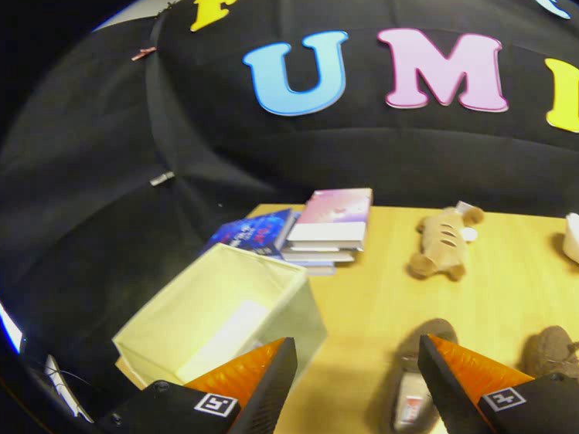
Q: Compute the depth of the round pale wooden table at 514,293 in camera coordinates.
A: 31.5 centimeters
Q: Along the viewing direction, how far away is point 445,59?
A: 44.9 centimeters
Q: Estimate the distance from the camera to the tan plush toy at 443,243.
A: 42.7 centimeters
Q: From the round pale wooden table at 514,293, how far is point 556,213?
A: 54.6 centimeters
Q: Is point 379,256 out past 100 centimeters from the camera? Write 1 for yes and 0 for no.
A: 0
